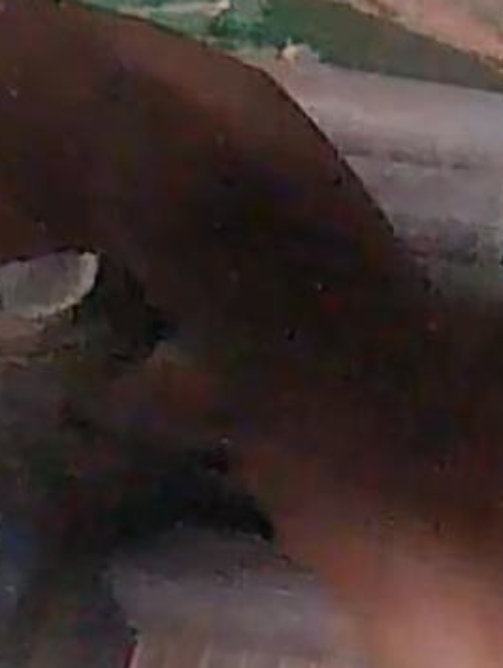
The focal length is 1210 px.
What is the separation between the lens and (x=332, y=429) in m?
0.463

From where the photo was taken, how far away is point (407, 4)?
97.8 cm

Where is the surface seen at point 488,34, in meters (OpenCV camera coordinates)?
(0.188, -0.237, 0.946)

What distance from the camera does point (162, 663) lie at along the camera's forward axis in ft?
1.526

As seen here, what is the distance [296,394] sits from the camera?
1.519 feet

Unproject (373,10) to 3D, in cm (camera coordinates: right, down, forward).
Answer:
(9.9, -26.1, 96.8)

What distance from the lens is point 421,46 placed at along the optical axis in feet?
3.117

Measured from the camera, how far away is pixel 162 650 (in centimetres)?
46.6

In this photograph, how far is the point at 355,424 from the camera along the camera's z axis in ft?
1.500

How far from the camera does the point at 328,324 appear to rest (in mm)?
446

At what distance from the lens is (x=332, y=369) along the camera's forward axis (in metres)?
0.449

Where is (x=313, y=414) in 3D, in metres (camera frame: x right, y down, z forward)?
(0.024, 0.031, 0.463)
